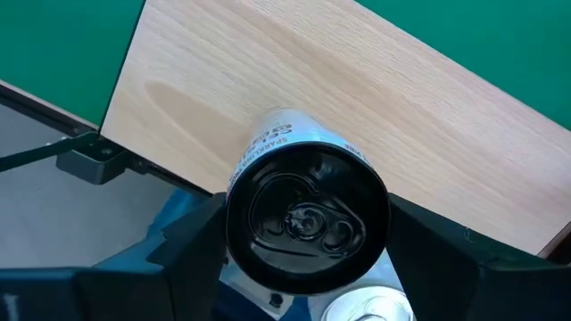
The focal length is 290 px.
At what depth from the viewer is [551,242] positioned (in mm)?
265

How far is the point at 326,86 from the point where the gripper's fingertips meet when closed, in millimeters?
149

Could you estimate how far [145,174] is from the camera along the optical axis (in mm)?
320

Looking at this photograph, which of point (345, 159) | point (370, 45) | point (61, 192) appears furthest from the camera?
point (61, 192)

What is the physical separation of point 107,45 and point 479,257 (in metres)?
0.336

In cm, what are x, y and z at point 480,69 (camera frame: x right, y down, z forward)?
(18.1, -8.5, 26.7)

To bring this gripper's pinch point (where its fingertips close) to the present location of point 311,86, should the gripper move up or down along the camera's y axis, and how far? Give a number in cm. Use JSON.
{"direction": "up", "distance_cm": 7.9}

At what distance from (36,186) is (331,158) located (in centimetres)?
162.2

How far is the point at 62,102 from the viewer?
301 mm

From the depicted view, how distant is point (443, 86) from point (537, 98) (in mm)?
121

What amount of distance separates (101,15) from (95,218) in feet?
4.202

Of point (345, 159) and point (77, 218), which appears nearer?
point (345, 159)

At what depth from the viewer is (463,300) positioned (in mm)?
65

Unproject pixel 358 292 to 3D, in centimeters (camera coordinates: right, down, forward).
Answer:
(3.7, 6.6, 14.6)

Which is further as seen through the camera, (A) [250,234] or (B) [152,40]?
(B) [152,40]

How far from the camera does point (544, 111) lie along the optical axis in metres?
0.275

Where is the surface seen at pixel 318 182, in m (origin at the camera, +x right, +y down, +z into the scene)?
(0.010, 0.007, 0.094)

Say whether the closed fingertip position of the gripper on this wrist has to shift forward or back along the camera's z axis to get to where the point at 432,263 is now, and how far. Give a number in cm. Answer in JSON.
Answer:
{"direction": "back", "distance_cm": 3.4}

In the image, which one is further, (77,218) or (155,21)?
(77,218)

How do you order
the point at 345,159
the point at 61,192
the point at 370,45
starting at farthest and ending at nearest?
1. the point at 61,192
2. the point at 370,45
3. the point at 345,159

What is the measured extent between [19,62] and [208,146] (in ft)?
0.733

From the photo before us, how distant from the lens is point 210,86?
0.240m

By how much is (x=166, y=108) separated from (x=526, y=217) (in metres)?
0.333

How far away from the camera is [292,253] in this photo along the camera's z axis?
9.7 cm

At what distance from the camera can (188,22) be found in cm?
22.7

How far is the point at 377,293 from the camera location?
14.6 centimetres

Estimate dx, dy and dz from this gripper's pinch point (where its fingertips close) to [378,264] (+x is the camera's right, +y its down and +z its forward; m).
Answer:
(0.039, 0.036, 0.044)
